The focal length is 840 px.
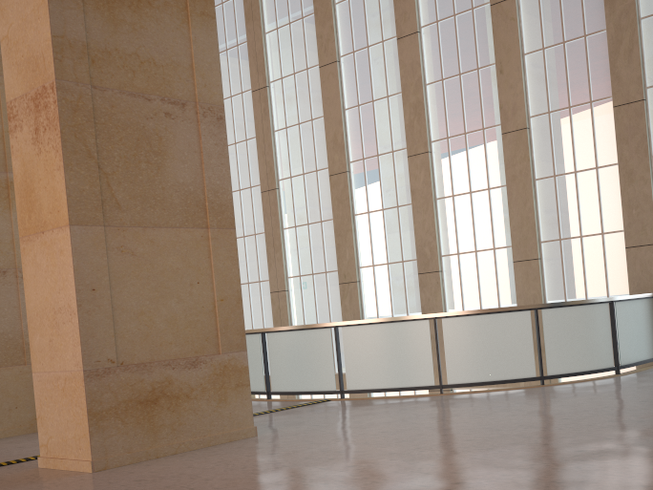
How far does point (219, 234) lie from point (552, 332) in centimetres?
781

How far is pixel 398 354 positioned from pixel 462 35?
10406 mm

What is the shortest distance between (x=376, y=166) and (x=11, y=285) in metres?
11.9

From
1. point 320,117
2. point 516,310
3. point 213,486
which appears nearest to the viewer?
point 213,486

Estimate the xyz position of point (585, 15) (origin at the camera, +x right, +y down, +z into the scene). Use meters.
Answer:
(6.58, -5.79, 21.60)

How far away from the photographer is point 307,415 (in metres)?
16.6

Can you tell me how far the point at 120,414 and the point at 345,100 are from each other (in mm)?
16880

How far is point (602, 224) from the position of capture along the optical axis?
69.4ft

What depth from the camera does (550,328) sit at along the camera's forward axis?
17.8 meters

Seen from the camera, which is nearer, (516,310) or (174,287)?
(174,287)

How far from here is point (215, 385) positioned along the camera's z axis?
45.1ft

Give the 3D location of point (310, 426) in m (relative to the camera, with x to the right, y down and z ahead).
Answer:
(-0.28, 3.20, 14.76)

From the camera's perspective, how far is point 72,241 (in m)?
12.3

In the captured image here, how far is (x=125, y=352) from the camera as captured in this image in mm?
12713

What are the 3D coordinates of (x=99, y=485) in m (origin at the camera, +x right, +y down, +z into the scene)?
(-2.92, 3.10, 10.89)

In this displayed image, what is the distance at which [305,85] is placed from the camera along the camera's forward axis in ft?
94.0

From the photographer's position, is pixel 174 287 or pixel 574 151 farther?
pixel 574 151

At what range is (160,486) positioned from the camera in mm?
10366

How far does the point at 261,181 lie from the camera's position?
30.0 meters

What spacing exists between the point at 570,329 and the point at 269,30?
16594 millimetres

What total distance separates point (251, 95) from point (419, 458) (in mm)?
21826

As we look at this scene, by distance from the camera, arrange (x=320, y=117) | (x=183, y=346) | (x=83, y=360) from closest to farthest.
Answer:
(x=83, y=360) < (x=183, y=346) < (x=320, y=117)
